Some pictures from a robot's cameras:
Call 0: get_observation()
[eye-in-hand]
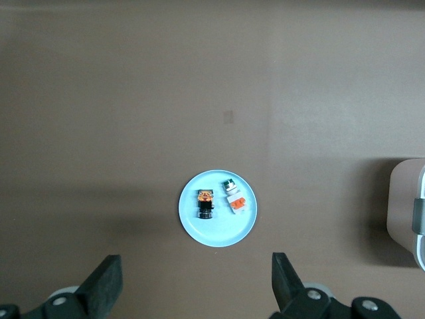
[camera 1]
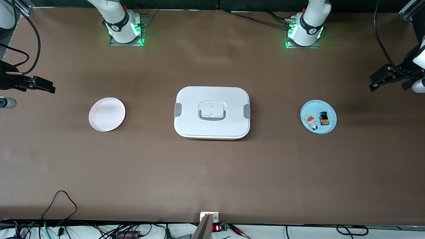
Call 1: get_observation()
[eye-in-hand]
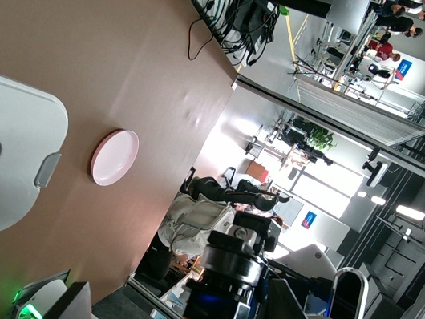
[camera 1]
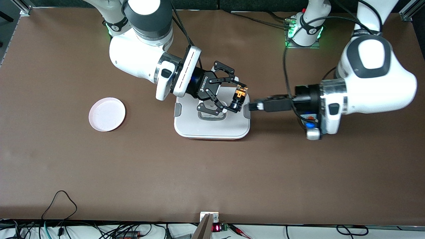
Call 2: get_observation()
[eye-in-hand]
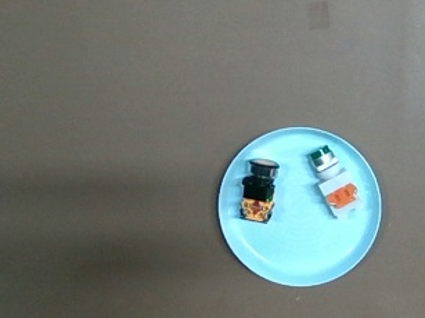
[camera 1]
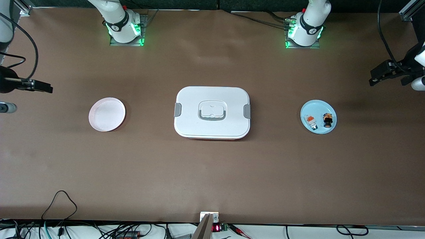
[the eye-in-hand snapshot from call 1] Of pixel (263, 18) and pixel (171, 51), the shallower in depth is pixel (171, 51).
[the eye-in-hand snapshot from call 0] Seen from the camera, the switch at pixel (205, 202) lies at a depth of 59.3 cm.
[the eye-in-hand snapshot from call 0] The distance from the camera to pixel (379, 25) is 57.6 cm.
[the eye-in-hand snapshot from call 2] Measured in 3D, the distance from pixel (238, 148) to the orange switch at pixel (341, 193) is 12.9 cm.
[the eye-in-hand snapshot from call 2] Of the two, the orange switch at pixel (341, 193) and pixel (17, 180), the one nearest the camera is the orange switch at pixel (341, 193).
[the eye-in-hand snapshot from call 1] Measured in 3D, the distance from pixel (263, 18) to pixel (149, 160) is 71.2 cm.
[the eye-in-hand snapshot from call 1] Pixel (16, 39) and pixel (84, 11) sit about 14.8 cm from each other.
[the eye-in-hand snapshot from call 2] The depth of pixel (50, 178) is 66.8 cm.
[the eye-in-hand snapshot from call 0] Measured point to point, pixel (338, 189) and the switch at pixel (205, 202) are 31.3 cm apart.
